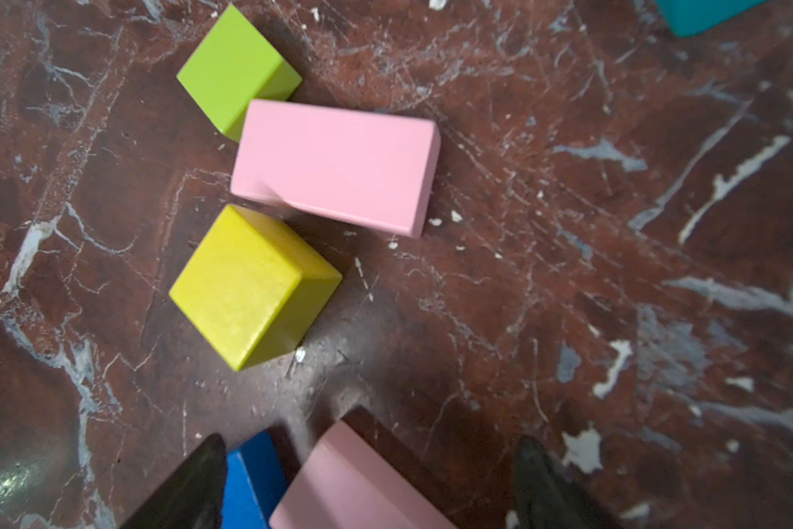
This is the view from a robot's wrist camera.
Which side of the frame, left or right, holds the lime cube near (237, 70)?
(A) left (B) right
(A)
If the image is covered over from the bottom upward, is the blue cube near (249, 495) hidden before the yellow cube near (252, 284)?
(A) no (B) yes
(B)
